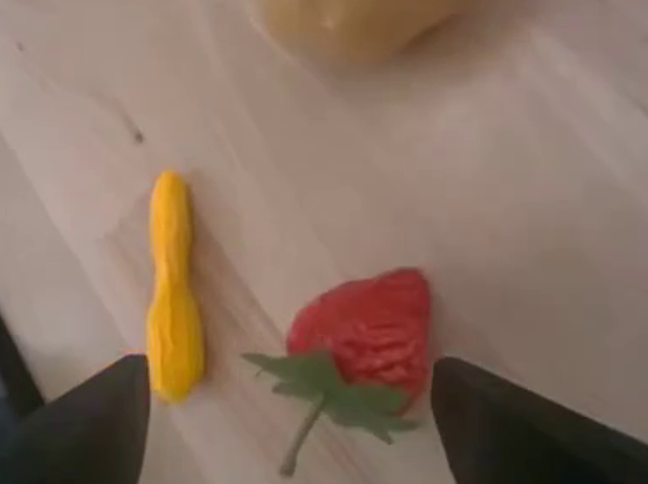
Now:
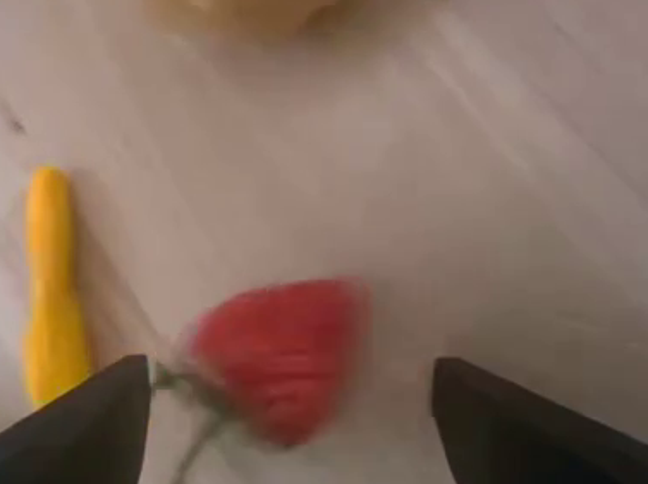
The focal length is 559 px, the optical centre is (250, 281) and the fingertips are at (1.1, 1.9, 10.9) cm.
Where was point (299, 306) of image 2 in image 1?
[386, 293]
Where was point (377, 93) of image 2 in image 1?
[476, 102]
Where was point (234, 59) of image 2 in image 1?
[342, 77]
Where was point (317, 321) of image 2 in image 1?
[402, 307]
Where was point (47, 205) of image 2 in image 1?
[168, 207]
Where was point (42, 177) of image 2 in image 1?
[164, 182]
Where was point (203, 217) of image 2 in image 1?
[312, 214]
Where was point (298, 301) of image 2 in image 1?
[385, 289]
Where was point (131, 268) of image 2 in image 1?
[243, 261]
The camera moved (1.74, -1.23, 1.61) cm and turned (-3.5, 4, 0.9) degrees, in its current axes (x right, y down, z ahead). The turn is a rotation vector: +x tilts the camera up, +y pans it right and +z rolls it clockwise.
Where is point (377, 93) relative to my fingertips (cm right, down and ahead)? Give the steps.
Same point in image 1: (476, 102)
Lens distortion: small
With the camera's turn undone = (476, 102) rotated by (3.5, -4, -0.9) degrees = (433, 65)
Parallax in x = 433 - 377 = 56 px
Pixels from centre = 433 - 250 = 183 px
Depth = (focal length * move right - pixels from centre * move ahead) / parallax = (559 * 1.74 - 183 * 1.61) / 56 = (972.66 - 294.63) / 56 = 678.03 / 56 = 12.1 cm
Right of the camera = (x - centre x) * depth / focal length = (377 - 250) * 12.1 / 559 = 2.7 cm
Down from the camera = (y - centre y) * depth / focal length = (93 - 281) * 12.1 / 559 = -4.1 cm
Offset = (right, down, depth) - fingertips = (2.7, -4.1, 12.1) - (1.1, 1.9, 10.9) = (1.6, -6.0, 1.2) cm
Between the fingers? no
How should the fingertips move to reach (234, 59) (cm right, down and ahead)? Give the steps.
Same point in image 1: (342, 77)
Lens distortion: small
With the camera's turn undone = (342, 77) rotated by (3.5, -4, -0.9) degrees = (301, 38)
Parallax in x = 301 - 234 = 67 px
Pixels from centre = 301 - 250 = 51 px
Depth = (focal length * move right - pixels from centre * move ahead) / parallax = (559 * 1.74 - 51 * 1.61) / 67 = (972.66 - 82.11) / 67 = 890.55 / 67 = 13.3 cm
Right of the camera = (x - centre x) * depth / focal length = (234 - 250) * 13.3 / 559 = -0.4 cm
Down from the camera = (y - centre y) * depth / focal length = (59 - 281) * 13.3 / 559 = -5.3 cm
Offset = (right, down, depth) - fingertips = (-0.4, -5.3, 13.3) - (1.1, 1.9, 10.9) = (-1.5, -7.2, 2.4) cm
Between the fingers? no
